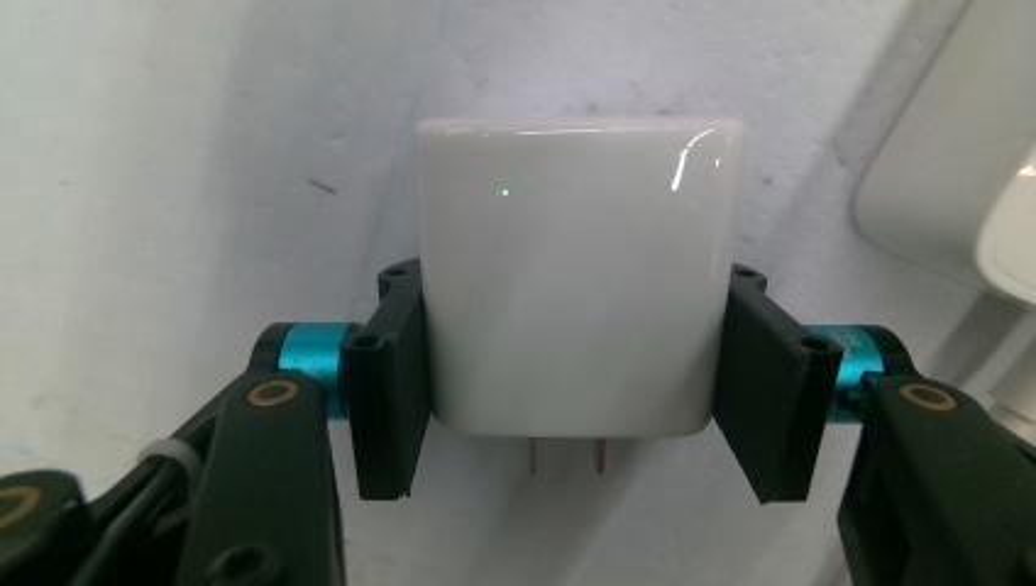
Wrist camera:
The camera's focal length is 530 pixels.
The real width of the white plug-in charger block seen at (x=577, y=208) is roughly 42 millimeters.
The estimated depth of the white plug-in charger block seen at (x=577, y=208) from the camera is 70 millimeters.
